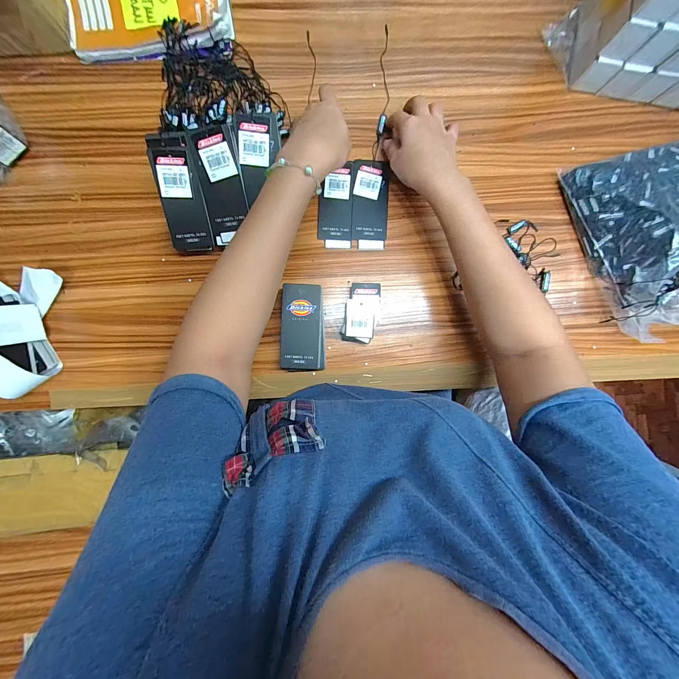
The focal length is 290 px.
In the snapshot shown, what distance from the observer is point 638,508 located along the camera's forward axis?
6.61 inches

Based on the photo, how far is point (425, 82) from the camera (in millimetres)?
403

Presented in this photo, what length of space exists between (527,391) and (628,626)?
6.85 inches

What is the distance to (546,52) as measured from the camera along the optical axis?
404 mm

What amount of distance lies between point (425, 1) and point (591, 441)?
1.884ft

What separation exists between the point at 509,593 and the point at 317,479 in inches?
4.36

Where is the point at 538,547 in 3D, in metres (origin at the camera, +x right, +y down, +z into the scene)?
(0.109, 0.113, 0.158)

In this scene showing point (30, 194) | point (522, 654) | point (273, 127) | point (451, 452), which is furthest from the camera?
point (30, 194)

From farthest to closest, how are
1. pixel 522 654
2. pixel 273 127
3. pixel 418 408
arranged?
pixel 273 127 → pixel 418 408 → pixel 522 654

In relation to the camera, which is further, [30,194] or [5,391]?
[30,194]

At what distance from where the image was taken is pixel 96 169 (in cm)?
40.3

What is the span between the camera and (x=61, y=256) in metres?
0.401

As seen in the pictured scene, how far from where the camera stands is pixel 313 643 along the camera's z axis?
0.409ft

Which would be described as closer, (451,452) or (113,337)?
(451,452)

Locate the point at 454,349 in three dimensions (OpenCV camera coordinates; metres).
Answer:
(0.162, 0.014, 0.408)

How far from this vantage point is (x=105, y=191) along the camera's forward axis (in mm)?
402

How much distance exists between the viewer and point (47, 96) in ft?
1.284

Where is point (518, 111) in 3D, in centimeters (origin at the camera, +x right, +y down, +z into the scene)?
(25.1, -32.0, 40.7)

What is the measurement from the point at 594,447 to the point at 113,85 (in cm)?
66.9

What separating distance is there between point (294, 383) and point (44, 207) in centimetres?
41.0

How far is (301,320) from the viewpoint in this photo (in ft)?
1.226

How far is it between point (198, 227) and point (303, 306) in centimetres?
16.2

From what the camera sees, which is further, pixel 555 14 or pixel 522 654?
pixel 555 14
